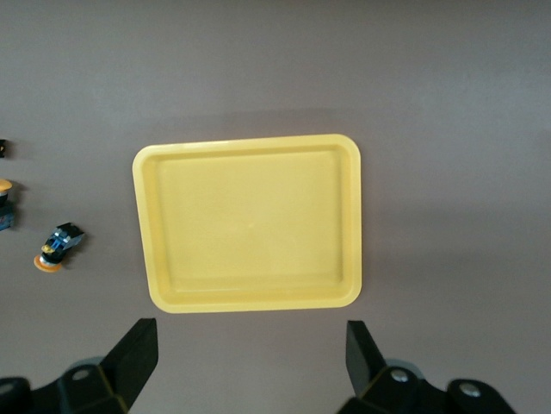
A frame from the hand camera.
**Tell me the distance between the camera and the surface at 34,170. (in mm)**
Approx. 526 millimeters

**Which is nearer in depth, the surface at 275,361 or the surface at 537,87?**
The surface at 537,87

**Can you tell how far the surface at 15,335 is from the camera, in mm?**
Approx. 584 millimeters

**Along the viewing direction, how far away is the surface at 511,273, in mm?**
Approx. 527 millimeters

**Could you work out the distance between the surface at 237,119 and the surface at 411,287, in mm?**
Approx. 383 millimeters

